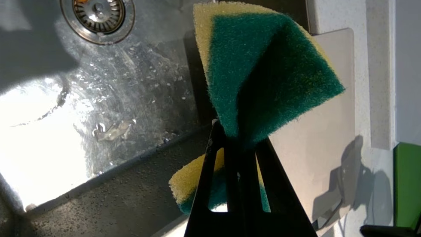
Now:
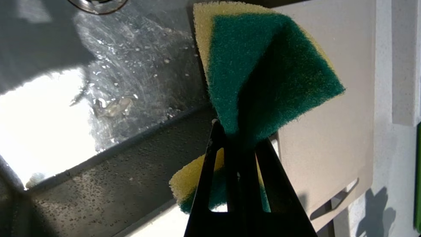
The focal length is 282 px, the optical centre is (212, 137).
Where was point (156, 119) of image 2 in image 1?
[153, 143]
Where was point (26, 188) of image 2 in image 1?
[25, 210]
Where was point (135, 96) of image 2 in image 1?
[134, 120]
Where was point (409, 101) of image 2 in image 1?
[385, 127]
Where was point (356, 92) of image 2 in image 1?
[339, 118]
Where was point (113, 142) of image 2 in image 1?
[111, 165]
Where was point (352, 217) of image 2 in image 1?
[337, 236]
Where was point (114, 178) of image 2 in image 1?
[115, 200]
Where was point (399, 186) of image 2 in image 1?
[379, 205]
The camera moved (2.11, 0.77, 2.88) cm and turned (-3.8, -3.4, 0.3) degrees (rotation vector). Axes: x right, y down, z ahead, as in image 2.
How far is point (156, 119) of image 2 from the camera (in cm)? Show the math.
In image 1: (153, 143)
Lens distortion: small
Corrected for the turn = (153, 143) rotated by (3.8, 3.4, -0.3) degrees = (170, 125)
Parallax in x = 170 - 156 = 14 px
Pixels from centre = 170 - 212 = -42 px
Depth = (focal length · move right - pixels from centre · move ahead) / parallax = (282 · 2.11 - (-42) · 2.88) / 14 = (595.02 - (-120.96)) / 14 = 715.98 / 14 = 51.1 cm
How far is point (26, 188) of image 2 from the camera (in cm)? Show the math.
In image 1: (25, 210)
Lens distortion: small
Corrected for the turn = (25, 210) rotated by (3.8, 3.4, -0.3) degrees = (51, 189)
Parallax in x = 51 - 26 = 25 px
Pixels from centre = 51 - 212 = -161 px
Depth = (focal length · move right - pixels from centre · move ahead) / parallax = (282 · 2.11 - (-161) · 2.88) / 25 = (595.02 - (-463.68)) / 25 = 1058.7 / 25 = 42.3 cm
